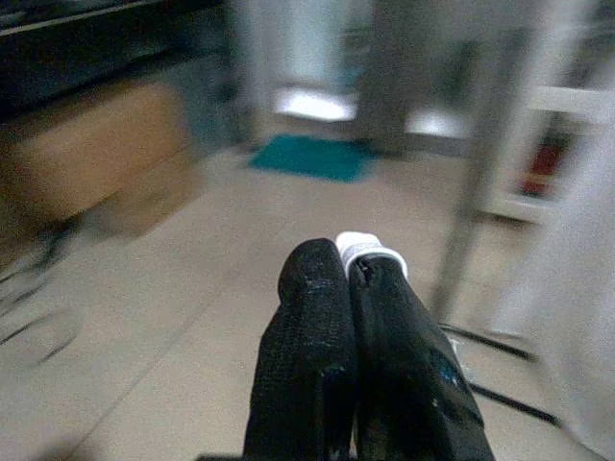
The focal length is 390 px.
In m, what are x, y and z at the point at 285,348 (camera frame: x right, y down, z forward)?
(-0.004, 0.019, 0.062)

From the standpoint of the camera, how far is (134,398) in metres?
0.886

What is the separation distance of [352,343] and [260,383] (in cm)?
1.6

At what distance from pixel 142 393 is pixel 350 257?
0.976 meters

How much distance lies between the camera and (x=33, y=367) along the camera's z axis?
3.021 ft

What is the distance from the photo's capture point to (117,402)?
87.6 cm

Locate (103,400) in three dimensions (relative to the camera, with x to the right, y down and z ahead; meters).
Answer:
(-0.472, 0.387, 0.879)

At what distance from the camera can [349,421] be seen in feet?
0.198

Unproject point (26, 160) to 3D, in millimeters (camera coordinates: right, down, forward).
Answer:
(-729, -170, 994)

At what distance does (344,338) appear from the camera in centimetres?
6.3

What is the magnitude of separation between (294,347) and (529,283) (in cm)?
92.9

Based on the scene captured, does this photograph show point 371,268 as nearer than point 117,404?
Yes

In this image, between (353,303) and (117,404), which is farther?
(117,404)

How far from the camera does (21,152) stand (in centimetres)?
97.8

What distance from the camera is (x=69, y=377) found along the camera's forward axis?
911mm

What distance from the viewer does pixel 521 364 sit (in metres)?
0.946

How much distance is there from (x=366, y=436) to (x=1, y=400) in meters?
1.120

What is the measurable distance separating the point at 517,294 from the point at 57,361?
108.4cm

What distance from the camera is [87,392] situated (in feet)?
2.917

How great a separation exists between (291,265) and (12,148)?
120.1 centimetres
